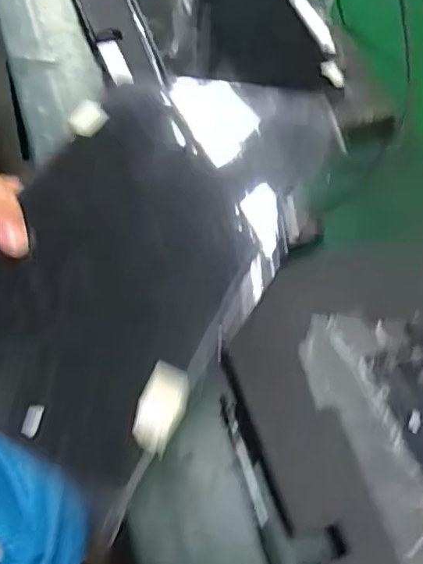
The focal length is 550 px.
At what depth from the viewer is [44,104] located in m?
0.56

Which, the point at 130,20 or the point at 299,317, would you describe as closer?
the point at 299,317

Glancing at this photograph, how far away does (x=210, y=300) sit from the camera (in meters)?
0.28

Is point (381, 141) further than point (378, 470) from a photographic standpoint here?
Yes

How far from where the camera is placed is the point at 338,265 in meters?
0.47

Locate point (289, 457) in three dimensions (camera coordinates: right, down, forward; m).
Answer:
(0.052, 0.123, 0.412)

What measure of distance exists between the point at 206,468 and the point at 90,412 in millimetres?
189

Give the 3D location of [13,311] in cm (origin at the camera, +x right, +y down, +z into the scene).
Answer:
(-10.9, 1.6, 29.0)

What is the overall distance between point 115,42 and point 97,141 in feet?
0.85

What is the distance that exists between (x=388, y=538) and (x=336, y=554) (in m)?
0.03

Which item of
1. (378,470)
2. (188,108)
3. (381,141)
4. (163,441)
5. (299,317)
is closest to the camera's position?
(163,441)

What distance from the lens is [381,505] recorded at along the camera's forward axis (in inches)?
15.58

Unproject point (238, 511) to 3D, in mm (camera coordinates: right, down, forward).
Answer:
(16, 160, 408)

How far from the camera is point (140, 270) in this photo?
294 mm

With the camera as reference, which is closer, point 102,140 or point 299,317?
point 102,140

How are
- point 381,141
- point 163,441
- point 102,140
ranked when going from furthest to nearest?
point 381,141, point 102,140, point 163,441

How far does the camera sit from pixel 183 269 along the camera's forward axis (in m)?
0.29

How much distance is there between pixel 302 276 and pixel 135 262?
0.20 m

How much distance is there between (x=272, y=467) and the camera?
16.20 inches

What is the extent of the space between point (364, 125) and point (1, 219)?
38.5 centimetres

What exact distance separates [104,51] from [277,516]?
46.9 cm

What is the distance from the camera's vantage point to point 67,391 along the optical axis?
0.26 metres

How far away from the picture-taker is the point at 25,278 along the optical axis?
302 mm
